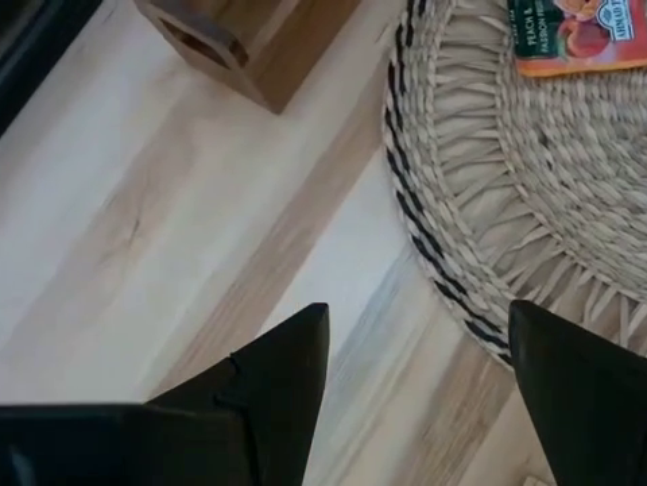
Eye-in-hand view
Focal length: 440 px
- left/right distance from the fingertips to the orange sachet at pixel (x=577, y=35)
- 3.9 inches to the right
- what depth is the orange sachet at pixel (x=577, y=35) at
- 9.6 inches
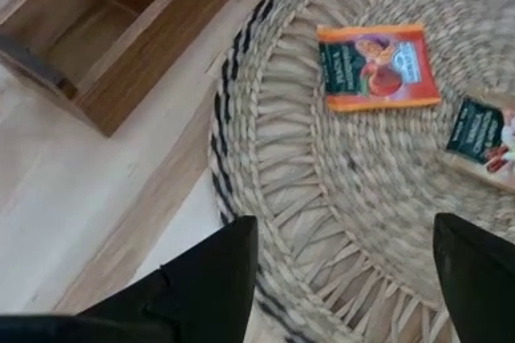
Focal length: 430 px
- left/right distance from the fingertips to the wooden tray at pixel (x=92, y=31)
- 6.2 inches to the left
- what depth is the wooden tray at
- 11.4 inches
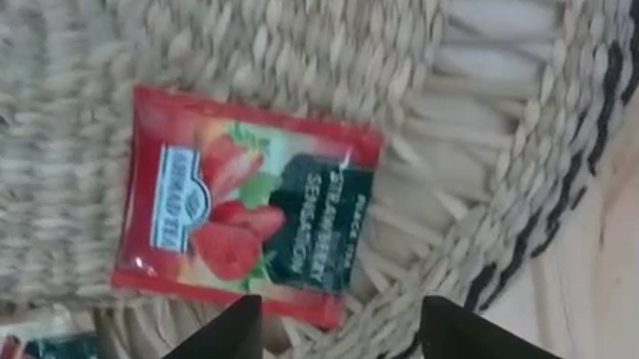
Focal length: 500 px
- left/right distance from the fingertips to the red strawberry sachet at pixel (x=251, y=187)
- 0.9 inches to the left
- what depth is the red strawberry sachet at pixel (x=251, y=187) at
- 6.0 inches
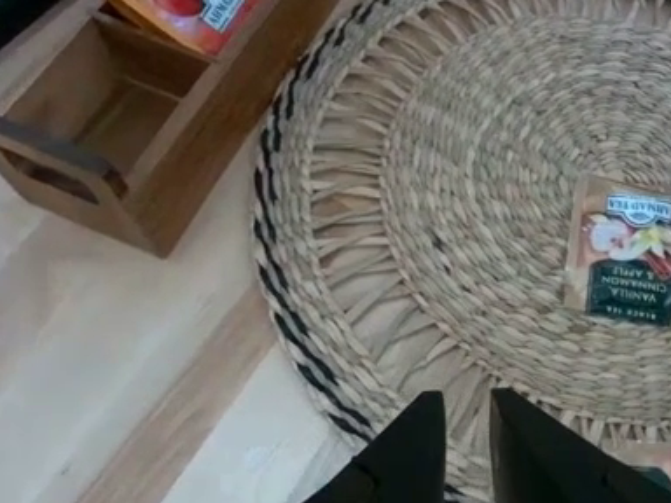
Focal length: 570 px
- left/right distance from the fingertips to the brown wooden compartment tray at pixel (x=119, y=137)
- 6.3 inches to the left
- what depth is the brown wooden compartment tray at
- 11.1 inches
